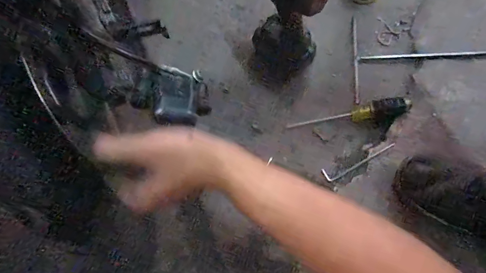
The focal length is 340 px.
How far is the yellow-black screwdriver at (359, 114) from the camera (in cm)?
62.0
